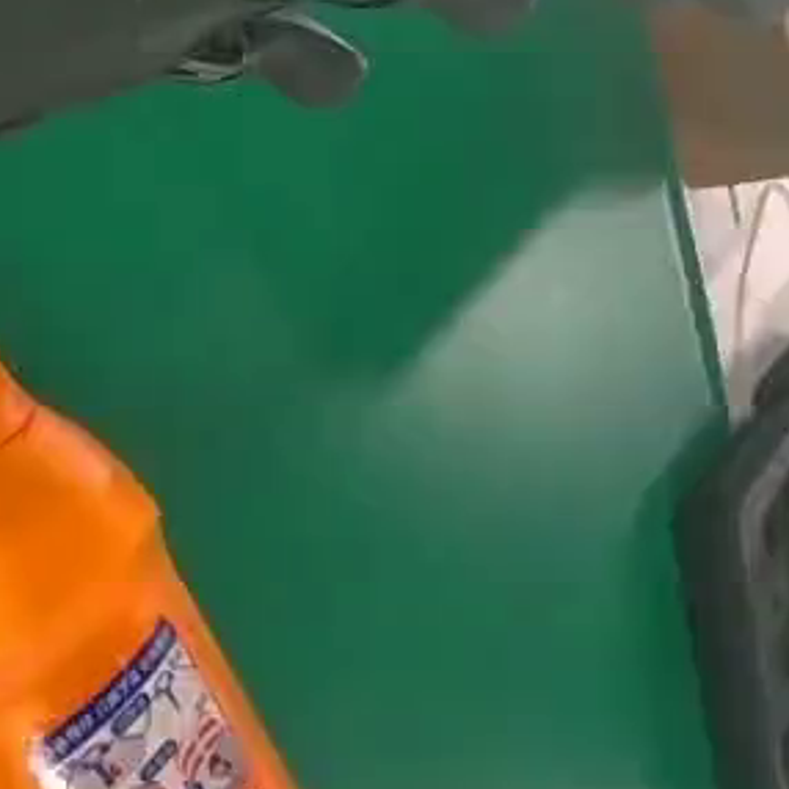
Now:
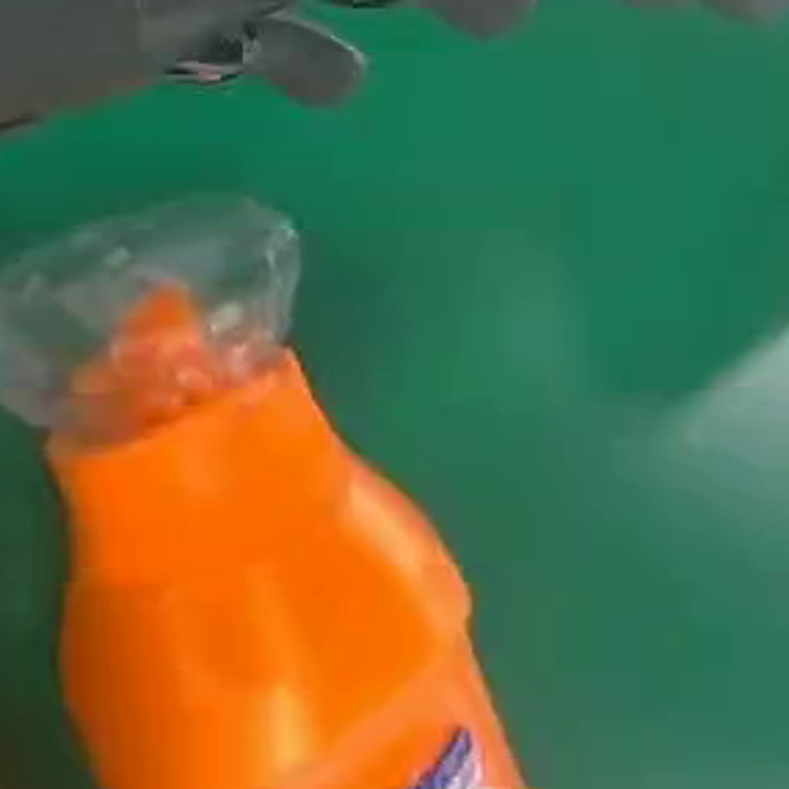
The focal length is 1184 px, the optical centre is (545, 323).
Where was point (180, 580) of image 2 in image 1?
out of view
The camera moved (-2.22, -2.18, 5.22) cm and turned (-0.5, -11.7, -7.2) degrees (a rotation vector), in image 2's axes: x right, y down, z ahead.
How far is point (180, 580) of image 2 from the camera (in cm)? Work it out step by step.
Same point in image 1: out of view, so can't triangulate
Estimated depth ≈ 19.4 cm
